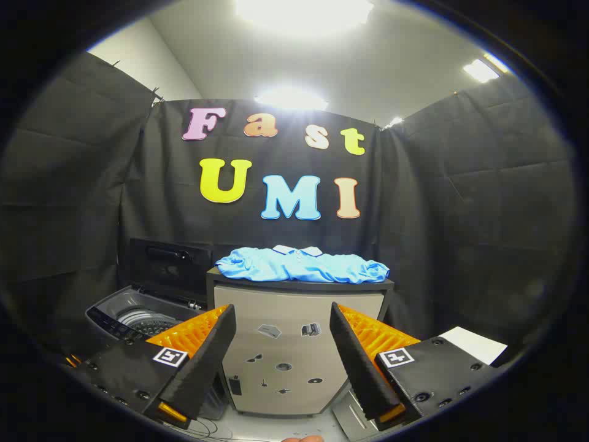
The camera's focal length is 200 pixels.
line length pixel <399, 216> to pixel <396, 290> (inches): 20.7
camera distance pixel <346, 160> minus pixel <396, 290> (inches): 8.7
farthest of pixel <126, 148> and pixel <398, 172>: pixel <398, 172>
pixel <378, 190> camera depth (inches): 49.9
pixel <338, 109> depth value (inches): 71.7
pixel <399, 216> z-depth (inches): 44.9
